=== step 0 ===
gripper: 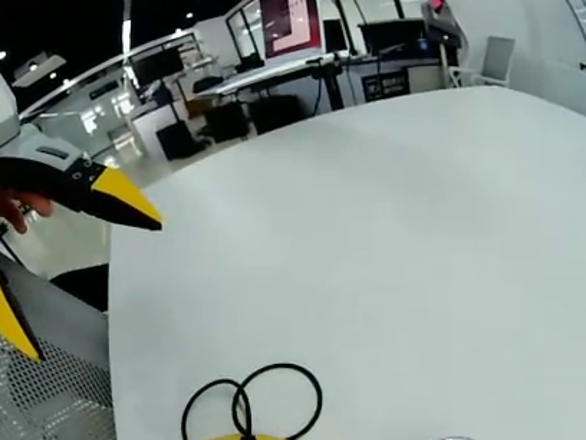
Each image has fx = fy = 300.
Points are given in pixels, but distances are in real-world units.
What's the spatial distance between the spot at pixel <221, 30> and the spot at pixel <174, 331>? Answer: 224.9 inches.
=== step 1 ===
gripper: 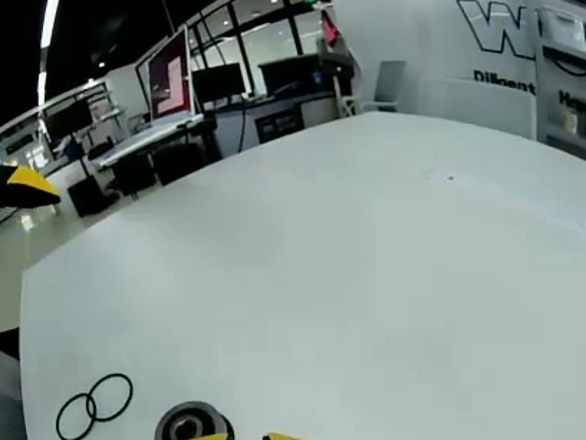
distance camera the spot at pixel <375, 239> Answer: 11.8 inches.
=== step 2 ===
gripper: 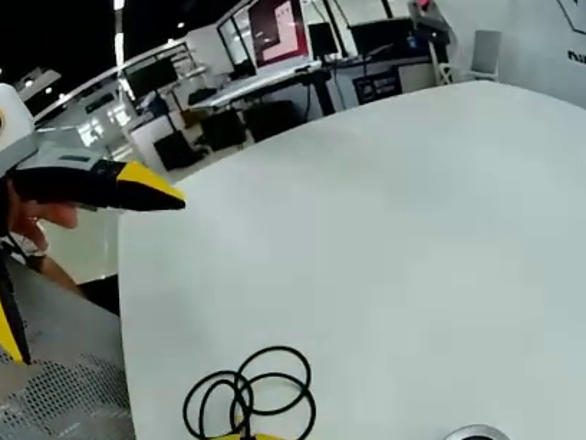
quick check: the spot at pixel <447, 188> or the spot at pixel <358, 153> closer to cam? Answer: The spot at pixel <447, 188>.
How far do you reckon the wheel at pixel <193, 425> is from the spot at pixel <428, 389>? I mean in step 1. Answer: 5.4 inches.
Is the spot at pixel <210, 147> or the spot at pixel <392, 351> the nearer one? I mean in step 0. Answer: The spot at pixel <392, 351>.
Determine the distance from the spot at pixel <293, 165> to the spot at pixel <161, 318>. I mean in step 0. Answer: 9.7 inches.
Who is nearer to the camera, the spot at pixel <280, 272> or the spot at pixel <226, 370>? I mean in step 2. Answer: The spot at pixel <226, 370>.
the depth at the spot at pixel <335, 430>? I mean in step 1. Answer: 5.3 inches.
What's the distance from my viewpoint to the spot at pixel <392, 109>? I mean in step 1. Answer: 80.1 inches.
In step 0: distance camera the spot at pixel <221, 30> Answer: 179.9 inches.
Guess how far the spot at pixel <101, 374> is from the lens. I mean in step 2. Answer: 6.7 inches.
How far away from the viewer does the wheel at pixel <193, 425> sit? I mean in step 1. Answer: 5.0 inches.
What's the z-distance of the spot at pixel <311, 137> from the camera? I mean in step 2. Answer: 20.2 inches.
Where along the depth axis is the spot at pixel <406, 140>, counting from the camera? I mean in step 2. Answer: 16.1 inches.
